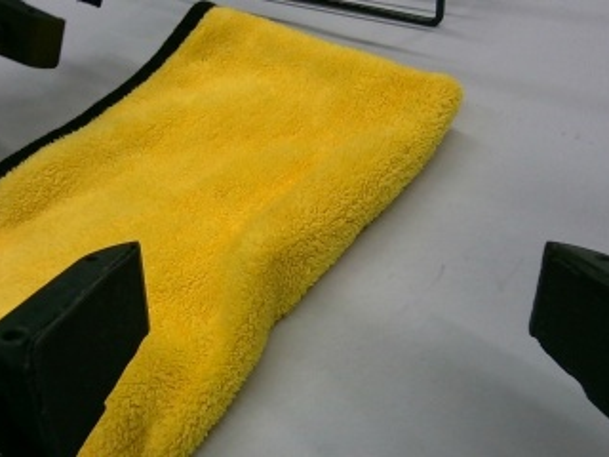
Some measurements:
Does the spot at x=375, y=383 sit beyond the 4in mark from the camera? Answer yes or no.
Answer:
yes
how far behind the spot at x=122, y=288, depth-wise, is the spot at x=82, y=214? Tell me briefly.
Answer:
3.7in, approximately.
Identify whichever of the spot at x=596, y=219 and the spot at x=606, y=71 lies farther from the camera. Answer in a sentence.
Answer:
The spot at x=606, y=71 is further away.
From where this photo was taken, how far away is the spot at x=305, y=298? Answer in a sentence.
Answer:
The camera is 5.7in from the spot at x=305, y=298.
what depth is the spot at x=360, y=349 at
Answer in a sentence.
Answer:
The spot at x=360, y=349 sits about 5.1in away.
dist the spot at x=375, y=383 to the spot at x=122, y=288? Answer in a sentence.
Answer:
I get 3.1in.
